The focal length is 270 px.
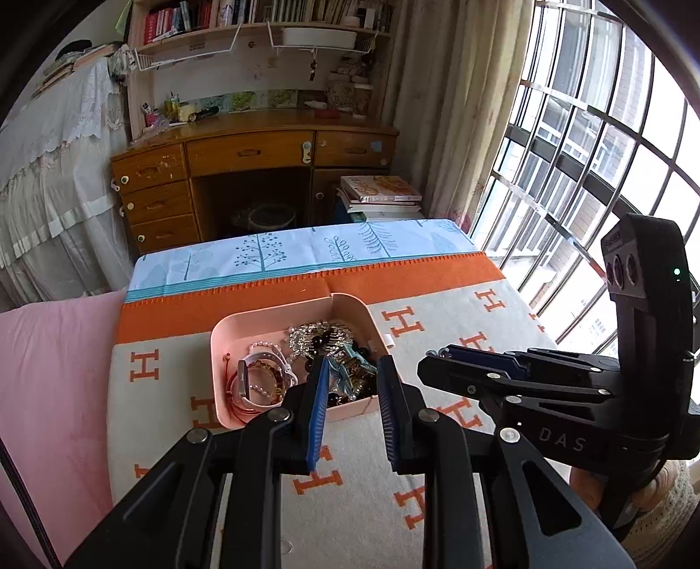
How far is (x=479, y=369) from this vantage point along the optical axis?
0.417 feet

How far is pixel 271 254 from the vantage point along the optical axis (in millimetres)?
420

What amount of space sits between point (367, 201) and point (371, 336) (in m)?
0.624

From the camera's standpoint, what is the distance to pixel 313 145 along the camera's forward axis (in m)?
0.903

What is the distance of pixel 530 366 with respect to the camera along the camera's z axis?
14.1cm

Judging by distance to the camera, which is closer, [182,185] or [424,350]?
[424,350]

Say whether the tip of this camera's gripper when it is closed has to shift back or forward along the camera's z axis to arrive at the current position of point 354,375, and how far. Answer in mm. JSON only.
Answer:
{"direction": "forward", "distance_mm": 146}

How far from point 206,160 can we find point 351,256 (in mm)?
788

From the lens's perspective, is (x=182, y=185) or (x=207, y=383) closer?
(x=207, y=383)

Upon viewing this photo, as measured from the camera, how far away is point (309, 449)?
0.066 m

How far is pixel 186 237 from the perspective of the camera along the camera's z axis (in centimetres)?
101.8

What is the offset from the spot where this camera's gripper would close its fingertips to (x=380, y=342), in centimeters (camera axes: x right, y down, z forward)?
(3.4, 1.3, 14.7)

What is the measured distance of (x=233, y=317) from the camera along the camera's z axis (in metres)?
0.278

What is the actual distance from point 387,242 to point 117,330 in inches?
18.70

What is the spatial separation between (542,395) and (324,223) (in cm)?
116.4

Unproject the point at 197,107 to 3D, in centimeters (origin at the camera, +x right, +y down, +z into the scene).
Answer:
(-78.5, -98.7, 98.0)

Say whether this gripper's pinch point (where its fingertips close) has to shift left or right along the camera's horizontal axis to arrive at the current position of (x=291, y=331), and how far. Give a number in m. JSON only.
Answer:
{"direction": "left", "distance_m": 0.068}

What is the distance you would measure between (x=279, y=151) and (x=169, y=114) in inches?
28.36

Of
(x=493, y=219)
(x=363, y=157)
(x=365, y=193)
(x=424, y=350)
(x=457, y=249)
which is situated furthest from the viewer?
(x=363, y=157)

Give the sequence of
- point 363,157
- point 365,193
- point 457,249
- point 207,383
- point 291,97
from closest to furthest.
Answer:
point 207,383 → point 457,249 → point 365,193 → point 363,157 → point 291,97

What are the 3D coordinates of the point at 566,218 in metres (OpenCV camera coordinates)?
(0.644, -0.231, 0.578)

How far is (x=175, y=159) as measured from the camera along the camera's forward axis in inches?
29.75

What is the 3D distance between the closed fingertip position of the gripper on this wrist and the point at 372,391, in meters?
0.157

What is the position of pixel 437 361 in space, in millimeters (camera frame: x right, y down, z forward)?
(51, 37, 146)

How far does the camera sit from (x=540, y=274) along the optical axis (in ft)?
2.359

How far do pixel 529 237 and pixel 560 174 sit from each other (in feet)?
0.824

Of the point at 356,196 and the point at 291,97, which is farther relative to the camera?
the point at 291,97
